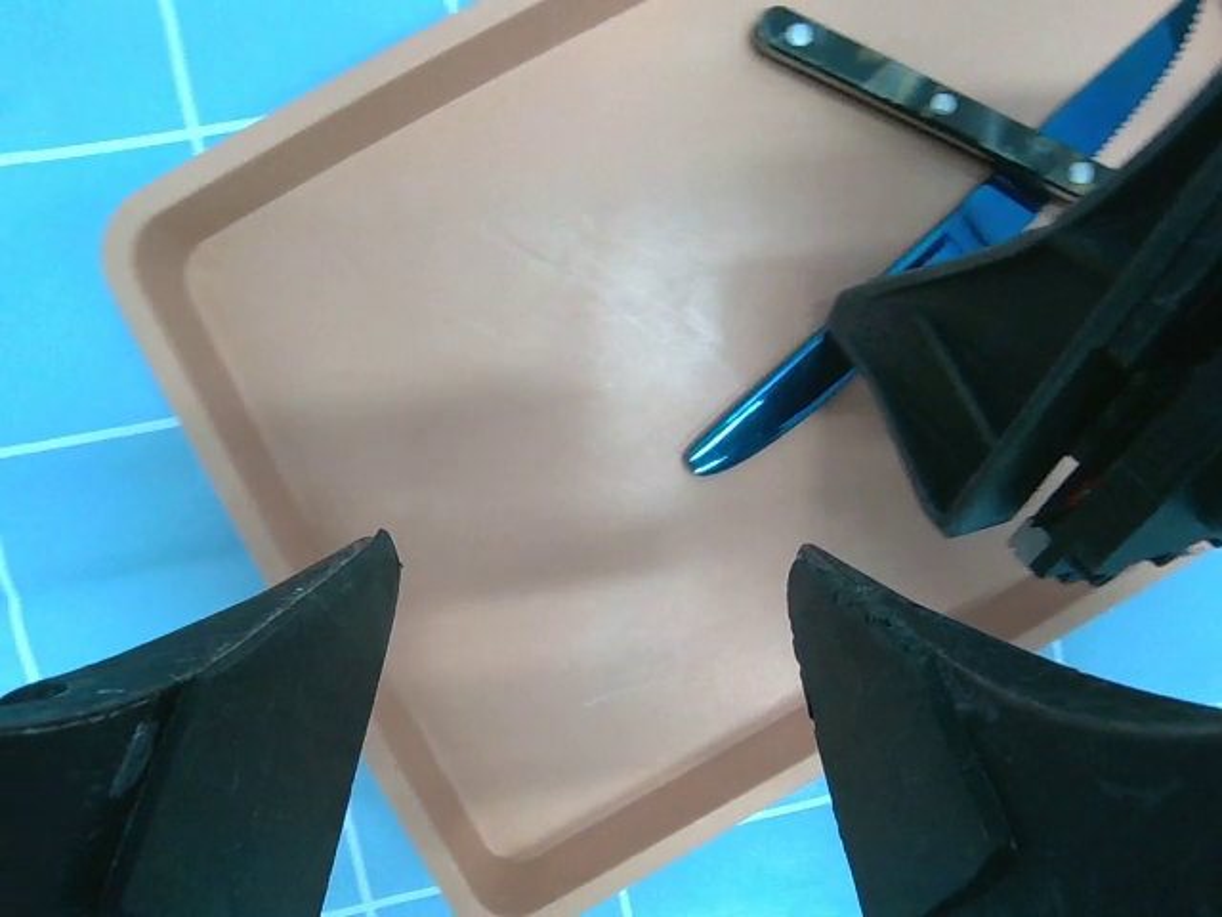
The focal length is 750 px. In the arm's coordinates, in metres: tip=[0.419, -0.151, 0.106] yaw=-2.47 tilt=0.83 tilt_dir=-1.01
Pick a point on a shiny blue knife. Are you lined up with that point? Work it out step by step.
Shiny blue knife: at (1003, 205)
Spot straight below the gripper: (564, 515)
Error right in the image: about 0.132 m
Error up in the image: about 0.093 m
Image right, in the arm's axes = (cos(yaw), sin(yaw)) = (cos(-2.47), sin(-2.47)) = (-0.783, -0.622)
Image up, in the arm's axes = (-sin(yaw), cos(yaw)) = (0.622, -0.783)
Move = error right * image right + error up * image up = 0.132 * (-0.783, -0.622) + 0.093 * (0.622, -0.783) = (-0.046, -0.155) m
Goal = tip + move = (0.419, -0.151) + (-0.046, -0.155) = (0.373, -0.306) m
Length of the move = sqrt((-0.046)^2 + (-0.155)^2) = 0.162 m
Lined up (within 0.02 m)? 0.162 >= 0.02, so no
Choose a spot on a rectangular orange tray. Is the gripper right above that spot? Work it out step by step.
Rectangular orange tray: at (447, 306)
Spot straight below the gripper: (564, 515)
Error right in the image: about -0.033 m
Error up in the image: about 0.061 m
Image right, in the arm's axes = (cos(yaw), sin(yaw)) = (cos(-2.47), sin(-2.47)) = (-0.783, -0.622)
Image up, in the arm's axes = (-sin(yaw), cos(yaw)) = (0.622, -0.783)
Move = error right * image right + error up * image up = -0.033 * (-0.783, -0.622) + 0.061 * (0.622, -0.783) = (0.064, -0.027) m
Goal = tip + move = (0.419, -0.151) + (0.064, -0.027) = (0.483, -0.178) m
Length of the move = sqrt(0.064^2 + (-0.027)^2) = 0.069 m
Lined up (within 0.02 m)? 0.069 >= 0.02, so no
